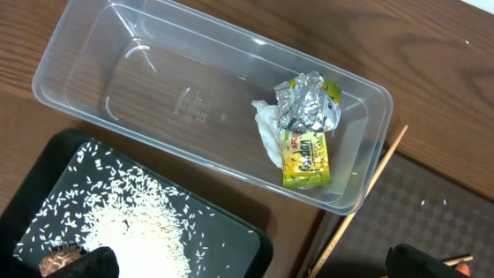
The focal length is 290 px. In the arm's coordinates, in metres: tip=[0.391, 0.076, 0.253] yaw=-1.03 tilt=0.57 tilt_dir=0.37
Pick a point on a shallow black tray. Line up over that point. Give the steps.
Shallow black tray: pixel (1, 274)
Spot straight below the gripper: (229, 210)
Gap right in the picture ≈ -0.250 m
Gap up in the picture ≈ -0.072 m
Picture right, in the arm's axes = (cos(yaw), sin(yaw)) = (cos(-1.03), sin(-1.03)) = (0.515, -0.857)
Picture up, in the arm's axes = (-sin(yaw), cos(yaw)) = (0.857, 0.515)
Move = gap right × picture right + gap up × picture up = -0.250 × (0.515, -0.857) + (-0.072) × (0.857, 0.515) = (-0.190, 0.177) m
New position = tip + move = (0.391, 0.076) + (-0.190, 0.177) = (0.201, 0.253) m
Distance to move = √((-0.190)² + 0.177²) = 0.260 m
Lined up to begin with (within 0.02 m)? 0.260 ≥ 0.02, so no
